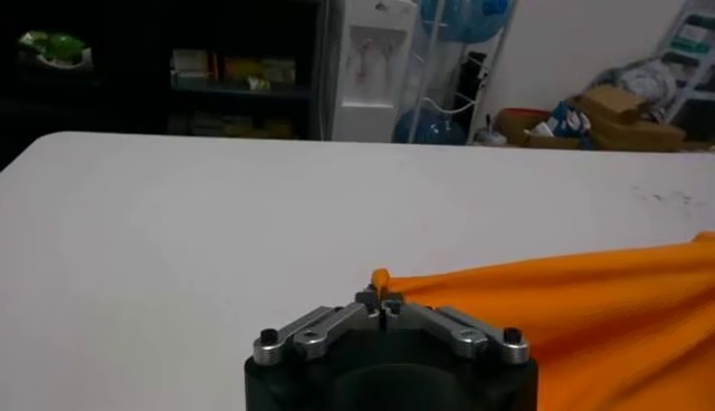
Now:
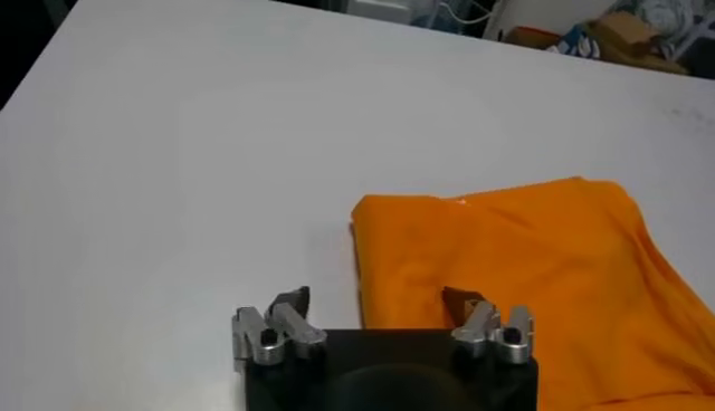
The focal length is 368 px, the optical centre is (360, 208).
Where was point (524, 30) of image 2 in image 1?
[511, 111]
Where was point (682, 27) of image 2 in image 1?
[666, 92]
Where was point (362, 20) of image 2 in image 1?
[306, 145]
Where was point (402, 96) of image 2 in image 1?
[333, 228]
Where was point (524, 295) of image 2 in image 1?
out of view
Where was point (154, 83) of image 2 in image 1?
[50, 253]
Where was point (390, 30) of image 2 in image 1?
[335, 151]
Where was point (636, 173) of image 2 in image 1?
hidden
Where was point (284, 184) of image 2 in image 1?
[159, 371]
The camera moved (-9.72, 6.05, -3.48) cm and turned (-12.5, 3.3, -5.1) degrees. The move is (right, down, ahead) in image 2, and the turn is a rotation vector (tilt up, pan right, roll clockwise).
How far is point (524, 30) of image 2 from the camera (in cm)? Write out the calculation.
In image 1: (511, 111)
Lens distortion: small
Corrected for the turn = (511, 111) rotated by (12.5, -3.3, 5.1) degrees = (510, 36)
Shift in x = 510 - 524 = -14 px
Pixels from centre = 510 - 360 = 150 px
Depth = (focal length * move right - pixels from centre * move ahead) / shift = (368 * (-9.72) - 150 * (-3.48)) / (-14) = (-3576.96 - (-522)) / (-14) = -3054.96 / (-14) = 218.2 cm
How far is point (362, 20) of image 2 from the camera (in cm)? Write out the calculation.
In image 1: (306, 145)
Lens distortion: small
Corrected for the turn = (306, 145) rotated by (12.5, -3.3, 5.1) degrees = (290, 51)
Shift in x = 290 - 362 = -72 px
Pixels from centre = 290 - 360 = -70 px
Depth = (focal length * move right - pixels from centre * move ahead) / shift = (368 * (-9.72) - (-70) * (-3.48)) / (-72) = (-3576.96 - 243.6) / (-72) = -3820.56 / (-72) = 53.1 cm
